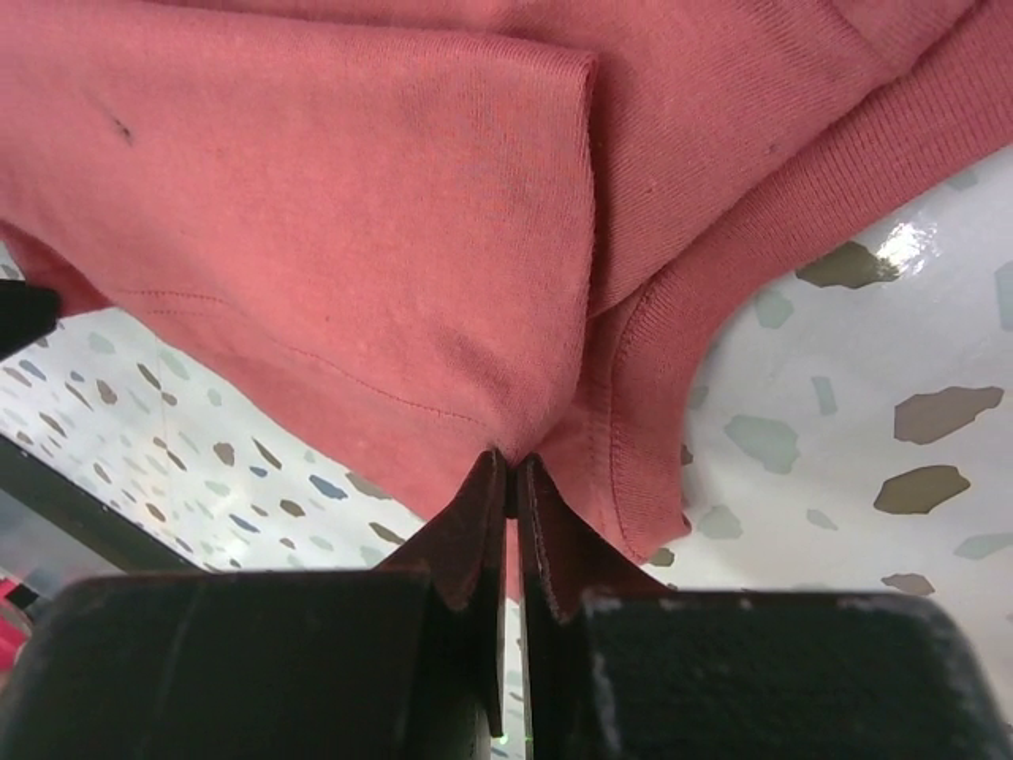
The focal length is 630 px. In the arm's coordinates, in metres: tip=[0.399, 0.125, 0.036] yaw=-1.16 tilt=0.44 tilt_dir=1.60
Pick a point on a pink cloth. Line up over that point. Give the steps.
Pink cloth: at (342, 197)
Going straight down, the gripper lands at: (538, 421)
Offset right in the image ≈ -0.043 m
Offset up in the image ≈ 0.056 m
Image right, in the arm's axes = (cos(yaw), sin(yaw)) = (cos(-1.16), sin(-1.16)) = (0.399, -0.917)
Image up, in the arm's axes = (-sin(yaw), cos(yaw)) = (0.917, 0.399)
Move = offset right * image right + offset up * image up = -0.043 * (0.399, -0.917) + 0.056 * (0.917, 0.399) = (0.034, 0.062) m
Goal = tip + move = (0.399, 0.125) + (0.034, 0.062) = (0.433, 0.187) m
Distance to move = sqrt(0.034^2 + 0.062^2) = 0.071 m
Already lined up (within 0.02 m)? 0.071 >= 0.02, so no
